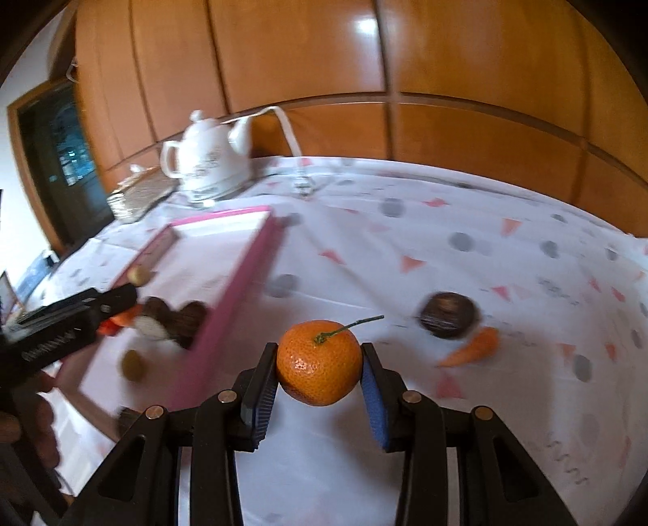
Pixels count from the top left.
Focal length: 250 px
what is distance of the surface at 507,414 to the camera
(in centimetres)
approximately 11.4 cm
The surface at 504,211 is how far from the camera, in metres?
approximately 0.285 m
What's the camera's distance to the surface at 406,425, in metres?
approximately 0.067 m
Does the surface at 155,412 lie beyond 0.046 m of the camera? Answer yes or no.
yes
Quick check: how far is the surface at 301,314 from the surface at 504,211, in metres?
approximately 0.331 m
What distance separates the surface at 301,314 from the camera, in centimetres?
approximately 20.2 cm
